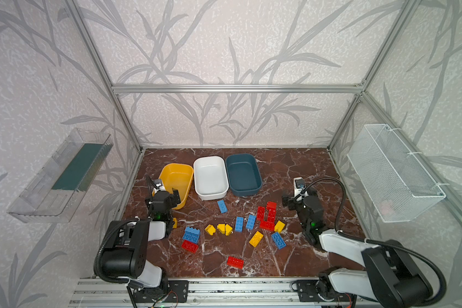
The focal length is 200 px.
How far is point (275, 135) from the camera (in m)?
1.22
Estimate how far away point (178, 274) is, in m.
0.79
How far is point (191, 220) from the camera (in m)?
0.93
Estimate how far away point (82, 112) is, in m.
0.80
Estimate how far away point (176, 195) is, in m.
0.89
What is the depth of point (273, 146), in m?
1.27
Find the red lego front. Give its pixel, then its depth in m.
(231, 261), 0.805 m
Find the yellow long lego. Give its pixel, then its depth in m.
(257, 237), 0.870 m
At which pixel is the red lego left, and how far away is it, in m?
(191, 246), 0.838 m
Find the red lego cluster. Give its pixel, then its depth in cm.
(268, 224), 90.2 cm
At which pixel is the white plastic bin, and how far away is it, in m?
(211, 181), 1.069 m
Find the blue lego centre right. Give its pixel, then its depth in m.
(250, 223), 0.910 m
